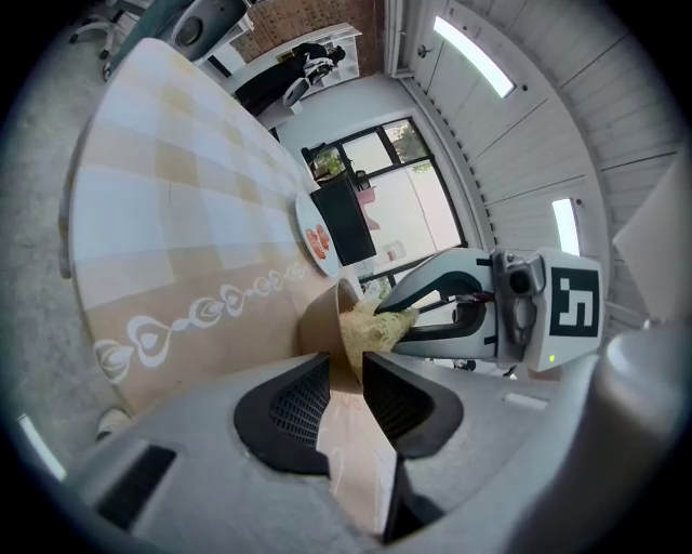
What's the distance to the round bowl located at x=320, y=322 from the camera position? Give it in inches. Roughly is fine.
Around 4 inches.
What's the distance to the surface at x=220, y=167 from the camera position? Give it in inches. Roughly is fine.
Around 4 inches.
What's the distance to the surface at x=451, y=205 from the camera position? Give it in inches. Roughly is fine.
Around 99 inches.
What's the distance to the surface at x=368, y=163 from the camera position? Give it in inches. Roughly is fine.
Around 102 inches.
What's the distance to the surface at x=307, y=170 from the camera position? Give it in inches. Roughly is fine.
Around 99 inches.
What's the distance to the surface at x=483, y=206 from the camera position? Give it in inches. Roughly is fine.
Around 83 inches.
